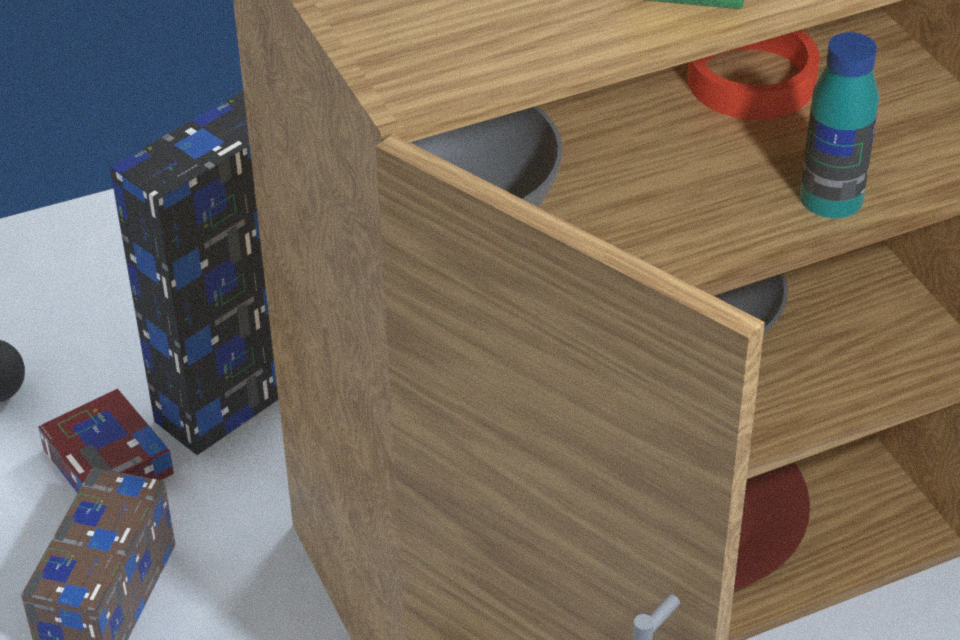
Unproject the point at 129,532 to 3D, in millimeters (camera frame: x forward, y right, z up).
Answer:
(1564, -271, -164)

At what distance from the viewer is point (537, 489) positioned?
45.99 inches

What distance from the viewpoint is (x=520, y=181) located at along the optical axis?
1.347 meters

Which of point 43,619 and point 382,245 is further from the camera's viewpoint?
point 43,619

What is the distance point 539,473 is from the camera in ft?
3.798

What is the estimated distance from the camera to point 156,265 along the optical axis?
5.227 ft

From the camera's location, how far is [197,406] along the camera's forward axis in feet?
5.560

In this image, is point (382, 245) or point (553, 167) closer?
point (382, 245)

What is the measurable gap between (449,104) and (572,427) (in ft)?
0.622

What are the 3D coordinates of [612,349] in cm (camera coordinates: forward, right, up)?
(104.9, 6.9, -1.5)

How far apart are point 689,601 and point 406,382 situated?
211mm

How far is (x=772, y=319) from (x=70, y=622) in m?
0.574

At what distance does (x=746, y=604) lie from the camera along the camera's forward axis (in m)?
1.590

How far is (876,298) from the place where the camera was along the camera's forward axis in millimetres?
1561

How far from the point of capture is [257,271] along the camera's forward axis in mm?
1666

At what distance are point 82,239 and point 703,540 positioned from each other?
3.289ft

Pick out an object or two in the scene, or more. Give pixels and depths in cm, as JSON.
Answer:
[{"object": "box", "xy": [101, 560], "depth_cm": 154.4}]

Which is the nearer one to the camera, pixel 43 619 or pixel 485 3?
pixel 485 3
